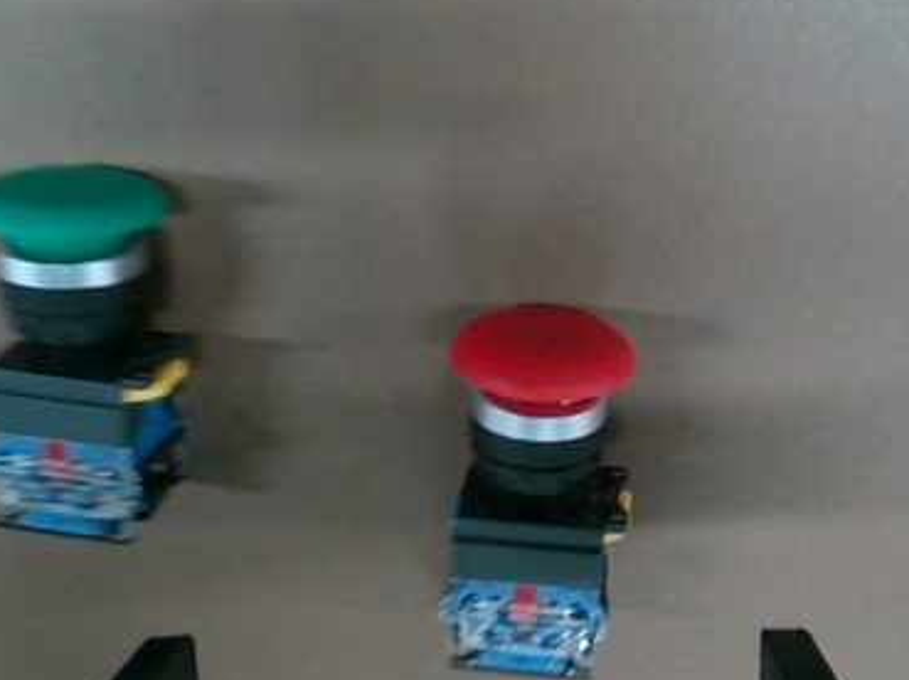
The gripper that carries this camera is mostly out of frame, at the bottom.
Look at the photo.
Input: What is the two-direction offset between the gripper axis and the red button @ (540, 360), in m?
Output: Shift 0.011 m right and 0.043 m up.
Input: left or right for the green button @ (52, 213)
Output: Pretty sure it's left.
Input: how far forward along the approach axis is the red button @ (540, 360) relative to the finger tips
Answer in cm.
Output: 4.1 cm in the pointing direction.
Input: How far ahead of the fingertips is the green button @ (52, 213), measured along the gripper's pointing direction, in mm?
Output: 41 mm ahead.
